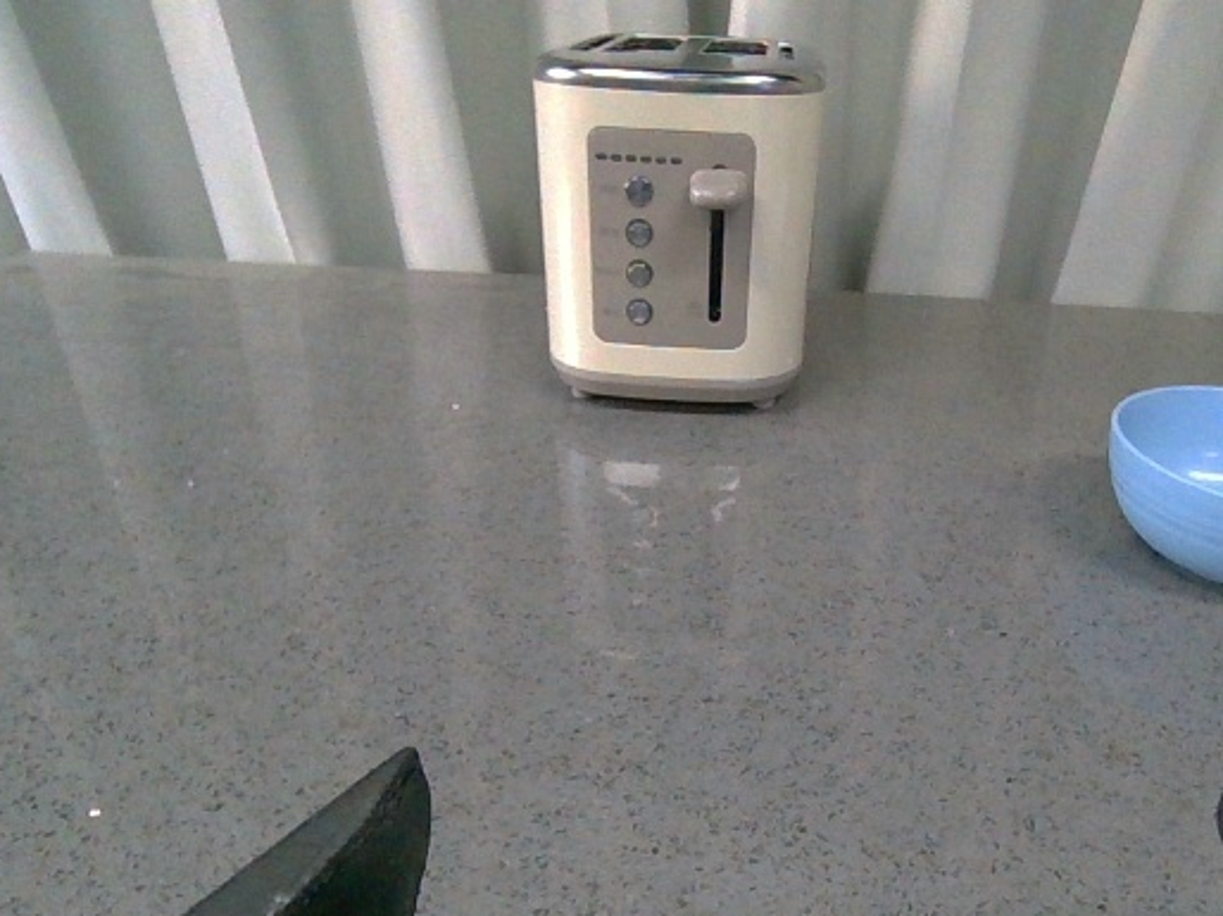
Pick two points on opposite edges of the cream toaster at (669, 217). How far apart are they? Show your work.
Physical size ≈ 14.0 cm
Endpoints: (543, 213), (810, 222)
Size in pixels = sqrt((810 - 543)^2 + (222 - 213)^2) = 267 px
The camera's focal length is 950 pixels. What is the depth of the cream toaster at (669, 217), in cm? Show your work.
Depth = focal length * physical size / size in pixels = 950 * 14.0 / 267 = 49.8 cm
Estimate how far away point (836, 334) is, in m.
0.703
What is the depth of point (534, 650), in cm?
35.9
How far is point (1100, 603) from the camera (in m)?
0.400
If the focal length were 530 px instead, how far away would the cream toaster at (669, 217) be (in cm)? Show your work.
Depth = focal length * physical size / size in pixels = 530 * 14.0 / 267 = 27.8 cm
